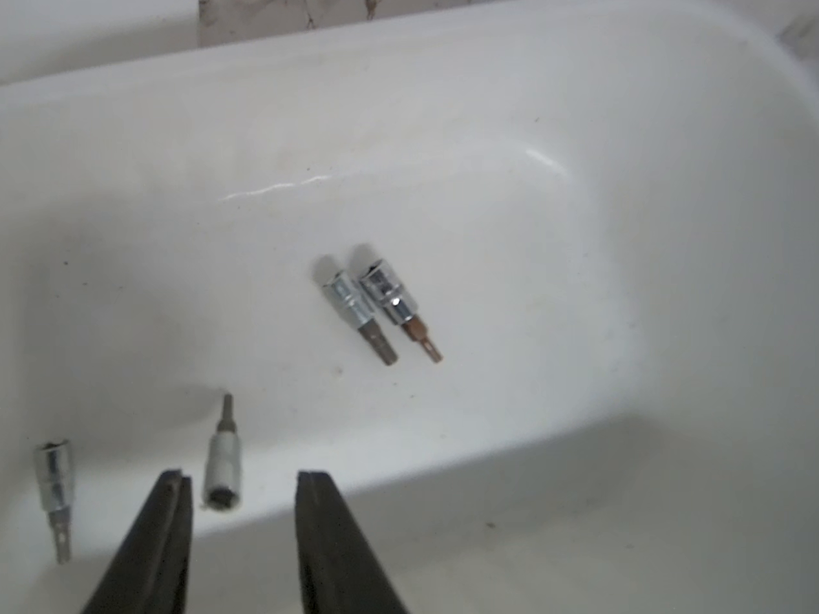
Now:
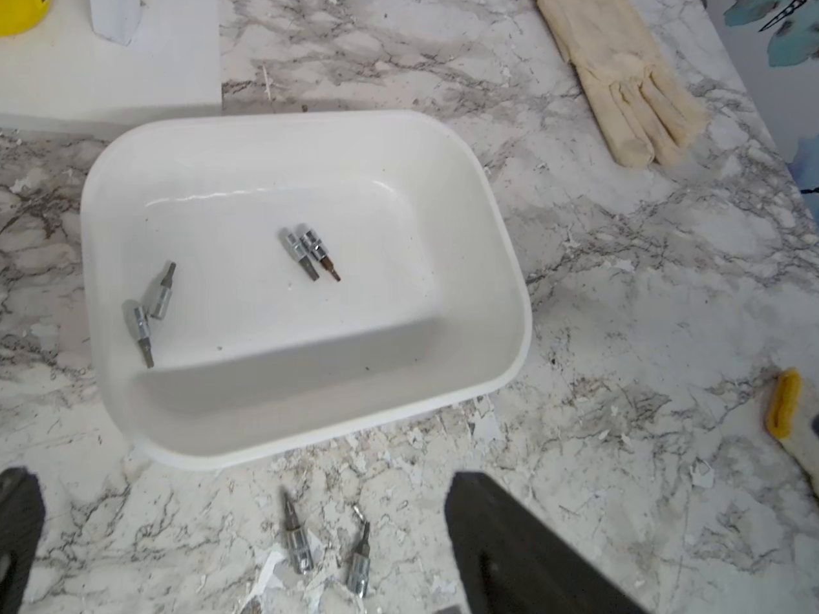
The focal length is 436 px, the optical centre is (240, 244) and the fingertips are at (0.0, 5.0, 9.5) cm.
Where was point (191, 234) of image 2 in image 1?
[149, 287]
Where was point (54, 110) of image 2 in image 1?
out of view
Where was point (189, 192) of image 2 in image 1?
[139, 206]
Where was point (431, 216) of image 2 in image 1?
[635, 210]
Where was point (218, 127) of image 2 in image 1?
[169, 78]
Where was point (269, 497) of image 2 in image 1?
out of view
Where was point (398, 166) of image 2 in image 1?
[570, 108]
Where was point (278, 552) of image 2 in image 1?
out of view
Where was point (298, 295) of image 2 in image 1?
[357, 391]
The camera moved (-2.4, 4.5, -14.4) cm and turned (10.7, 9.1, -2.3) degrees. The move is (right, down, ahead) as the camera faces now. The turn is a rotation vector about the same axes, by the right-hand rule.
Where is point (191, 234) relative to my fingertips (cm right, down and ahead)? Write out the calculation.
Match in image 1: (149, 287)
Lens distortion: small
Corrected for the turn = (149, 287) rotated by (-10.7, -9.1, 2.3) degrees = (65, 371)
Parallax in y = 371 - 234 = 137 px
Pixels from centre = 371 - 244 = 127 px
Depth = (focal length * move down - pixels from centre * move ahead) / parallax = (436 * 4.5 - 127 * (-14.4)) / 137 = (1962 - (-1828.8)) / 137 = 3790.8 / 137 = 27.7 cm
Right of the camera = (x - centre x) * depth / focal length = (191 - 240) * 27.7 / 436 = -3.1 cm
Down from the camera = (y - centre y) * depth / focal length = (234 - 244) * 27.7 / 436 = -0.6 cm
From the fingertips = (right, down, depth) - fingertips = (-3.1, -0.6, 27.7) - (0.0, 5.0, 9.5) = (-3.1, -5.6, 18.2) cm
Between the fingers? no
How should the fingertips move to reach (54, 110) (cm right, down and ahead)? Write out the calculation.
Match in image 1: out of view, so can't triangulate
Depth by eye ~ 27.3 cm
Right of the camera ~ -11.7 cm
Down from the camera ~ -7.9 cm
From the fingertips = (right, down, depth) - fingertips = (-11.7, -7.9, 27.3) - (0.0, 5.0, 9.5) = (-11.7, -12.9, 17.8) cm
Between the fingers? no
